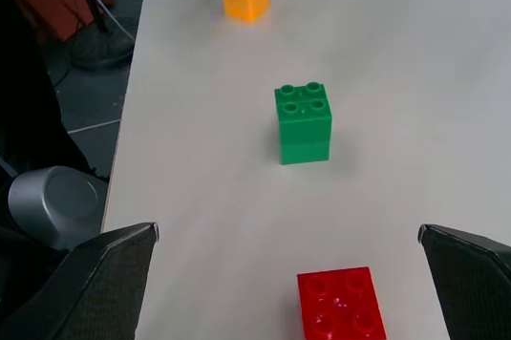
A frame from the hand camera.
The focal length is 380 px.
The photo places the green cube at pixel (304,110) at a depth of 0.21 metres.
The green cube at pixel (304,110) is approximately 0.03 metres in width.
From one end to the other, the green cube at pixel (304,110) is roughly 0.04 metres.
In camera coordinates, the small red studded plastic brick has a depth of 0.14 metres.
